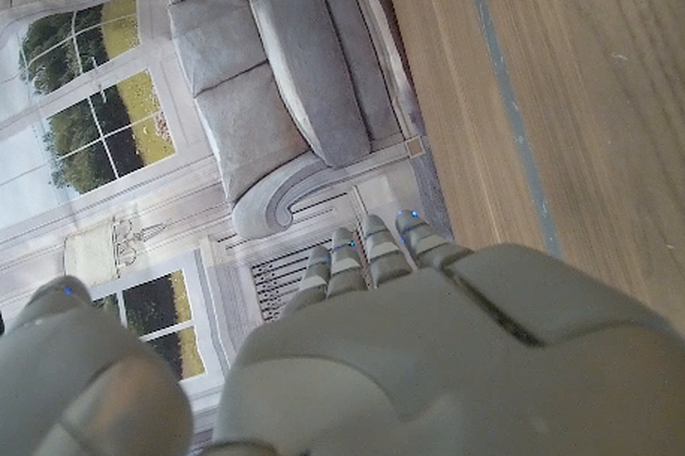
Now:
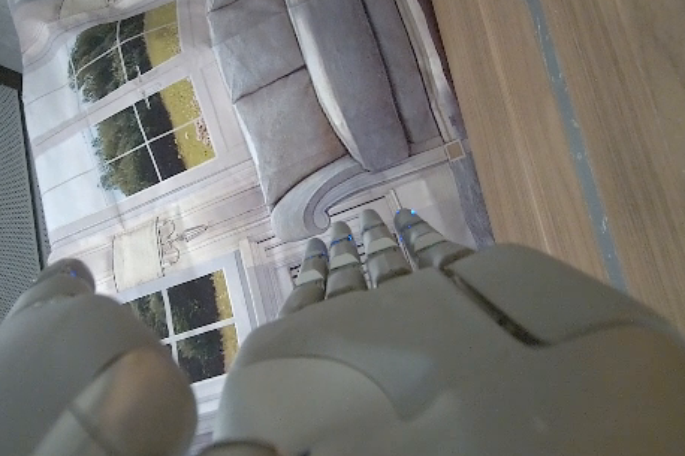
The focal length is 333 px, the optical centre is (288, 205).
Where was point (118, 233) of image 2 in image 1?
[71, 234]
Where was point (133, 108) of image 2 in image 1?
[88, 101]
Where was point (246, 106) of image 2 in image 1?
[207, 101]
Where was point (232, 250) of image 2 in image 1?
[192, 249]
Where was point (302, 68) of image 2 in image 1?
[264, 62]
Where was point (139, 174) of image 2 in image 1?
[94, 170]
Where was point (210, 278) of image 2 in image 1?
[167, 279]
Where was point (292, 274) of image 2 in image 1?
[254, 273]
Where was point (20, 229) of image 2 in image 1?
out of view
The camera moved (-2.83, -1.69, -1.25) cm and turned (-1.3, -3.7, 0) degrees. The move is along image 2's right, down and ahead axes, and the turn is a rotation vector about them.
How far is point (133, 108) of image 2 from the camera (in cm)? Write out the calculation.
Same point in image 1: (88, 101)
Lens distortion: small, but non-square pixels can throw off triangulation
Estimated depth ≈ 64.5 cm
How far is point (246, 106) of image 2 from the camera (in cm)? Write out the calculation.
Same point in image 1: (207, 101)
Lens distortion: small, but non-square pixels can throw off triangulation
Estimated depth ≈ 59.5 cm
